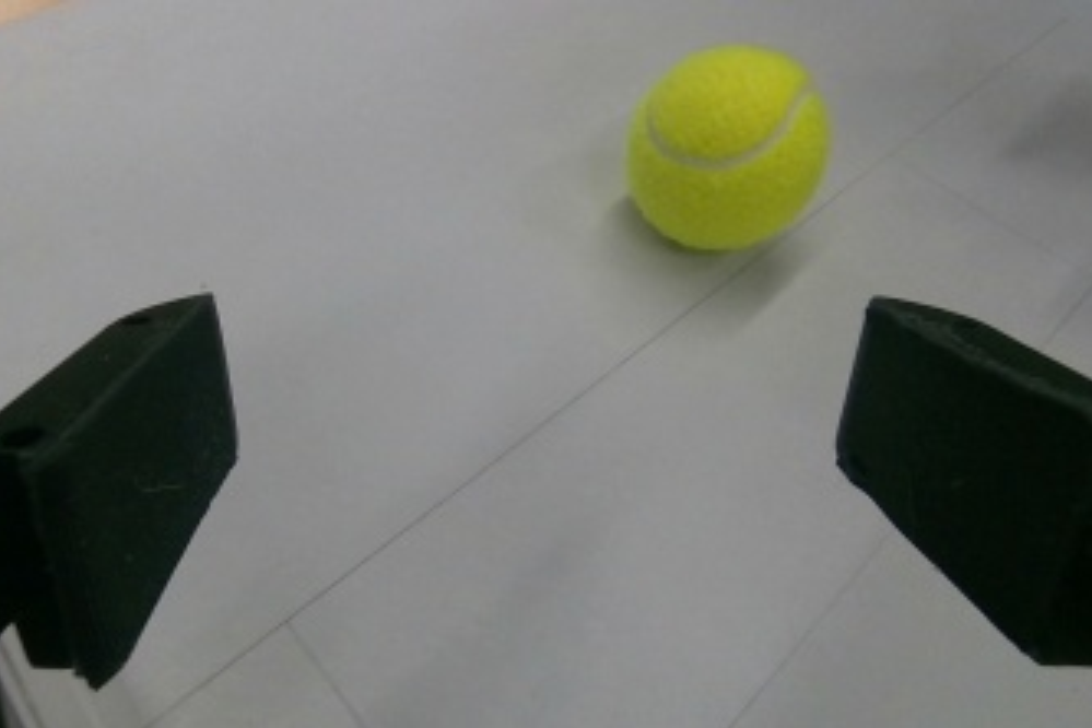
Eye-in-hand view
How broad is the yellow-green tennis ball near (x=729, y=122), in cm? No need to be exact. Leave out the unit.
6
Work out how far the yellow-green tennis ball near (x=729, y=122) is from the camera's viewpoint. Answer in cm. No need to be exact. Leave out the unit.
21
